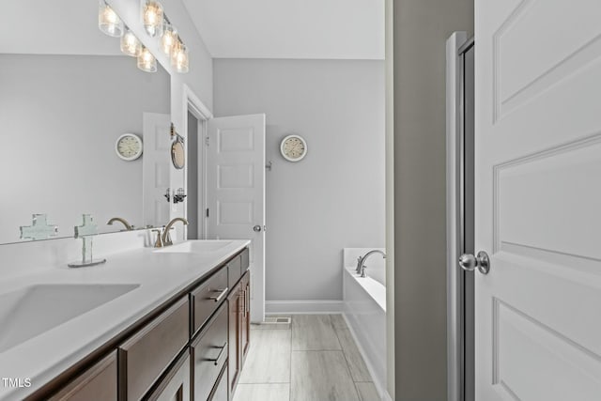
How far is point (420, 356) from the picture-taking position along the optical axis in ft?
5.60

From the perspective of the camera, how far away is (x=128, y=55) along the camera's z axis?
180 cm

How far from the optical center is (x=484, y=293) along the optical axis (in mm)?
1105

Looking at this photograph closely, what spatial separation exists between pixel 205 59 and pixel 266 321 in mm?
2663

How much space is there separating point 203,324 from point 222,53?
310 centimetres

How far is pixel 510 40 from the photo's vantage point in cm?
97

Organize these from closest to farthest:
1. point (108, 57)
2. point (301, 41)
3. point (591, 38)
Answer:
point (591, 38) → point (108, 57) → point (301, 41)

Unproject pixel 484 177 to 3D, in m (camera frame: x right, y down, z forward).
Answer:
(0.60, -0.08, 1.12)

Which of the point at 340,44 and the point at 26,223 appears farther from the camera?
the point at 340,44

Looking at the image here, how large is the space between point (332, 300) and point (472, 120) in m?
2.55

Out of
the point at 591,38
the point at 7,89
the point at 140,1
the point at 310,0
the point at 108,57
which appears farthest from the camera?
the point at 310,0

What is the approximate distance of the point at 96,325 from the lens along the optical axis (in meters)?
0.62

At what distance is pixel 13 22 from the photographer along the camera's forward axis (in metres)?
1.08

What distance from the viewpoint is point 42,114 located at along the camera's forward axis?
3.87ft

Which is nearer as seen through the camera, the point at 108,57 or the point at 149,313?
the point at 149,313

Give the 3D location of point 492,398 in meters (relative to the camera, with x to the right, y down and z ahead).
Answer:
(0.58, 0.60, 1.04)

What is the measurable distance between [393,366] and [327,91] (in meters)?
2.86

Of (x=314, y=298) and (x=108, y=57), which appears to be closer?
(x=108, y=57)

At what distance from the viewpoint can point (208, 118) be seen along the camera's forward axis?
3.46 metres

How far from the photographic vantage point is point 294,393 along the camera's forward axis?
2.05 m

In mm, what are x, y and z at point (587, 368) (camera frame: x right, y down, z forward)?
(572, 335, 682)

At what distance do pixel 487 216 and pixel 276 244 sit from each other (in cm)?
277

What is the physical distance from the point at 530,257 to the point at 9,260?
1505 millimetres
